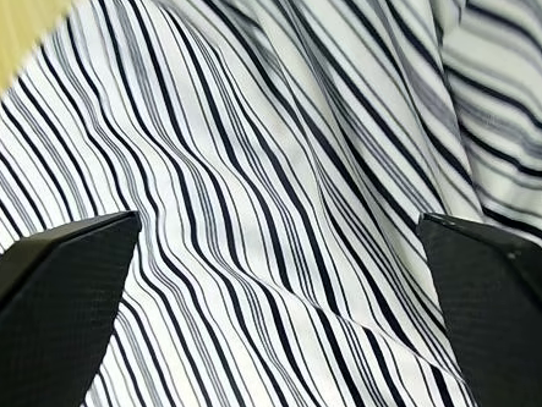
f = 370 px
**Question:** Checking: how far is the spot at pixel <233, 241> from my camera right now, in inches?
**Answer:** roughly 7 inches

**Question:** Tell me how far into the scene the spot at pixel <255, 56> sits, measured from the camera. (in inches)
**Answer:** roughly 7 inches

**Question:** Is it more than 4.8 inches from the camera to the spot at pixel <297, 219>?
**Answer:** yes

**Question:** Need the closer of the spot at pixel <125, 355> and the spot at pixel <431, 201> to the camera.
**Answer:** the spot at pixel <431, 201>

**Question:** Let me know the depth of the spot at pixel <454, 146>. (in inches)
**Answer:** roughly 6 inches

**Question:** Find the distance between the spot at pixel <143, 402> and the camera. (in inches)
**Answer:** roughly 8 inches

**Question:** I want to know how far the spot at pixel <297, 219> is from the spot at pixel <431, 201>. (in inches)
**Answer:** roughly 2 inches

